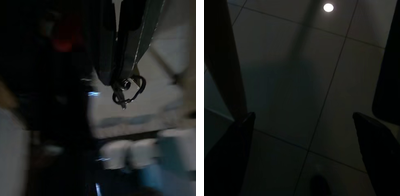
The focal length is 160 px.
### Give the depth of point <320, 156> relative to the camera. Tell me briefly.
66.8 centimeters or so.

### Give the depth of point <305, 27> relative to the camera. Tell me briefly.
85.4 centimeters or so.

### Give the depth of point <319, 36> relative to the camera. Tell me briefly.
84.4 centimeters or so.

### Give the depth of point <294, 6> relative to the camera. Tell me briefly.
88.6 centimeters or so.

